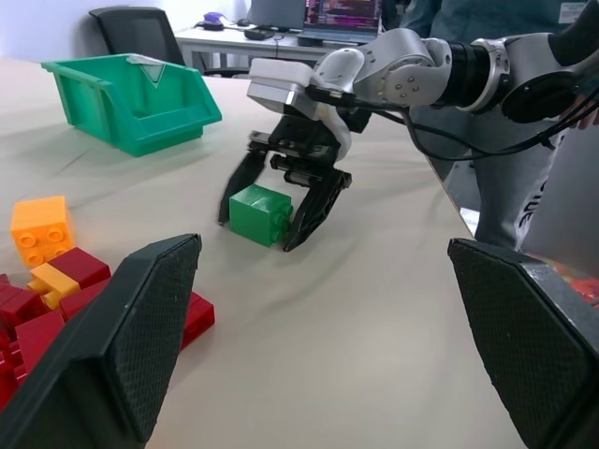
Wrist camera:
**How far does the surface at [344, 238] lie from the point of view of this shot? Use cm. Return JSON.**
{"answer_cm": 29.0}

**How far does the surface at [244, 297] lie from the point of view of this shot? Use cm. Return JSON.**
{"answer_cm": 22.9}

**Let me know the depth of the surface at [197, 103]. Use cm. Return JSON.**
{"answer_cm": 49.6}

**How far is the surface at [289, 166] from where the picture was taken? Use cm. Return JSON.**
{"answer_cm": 30.8}

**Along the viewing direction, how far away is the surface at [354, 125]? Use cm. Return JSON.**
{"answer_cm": 32.4}

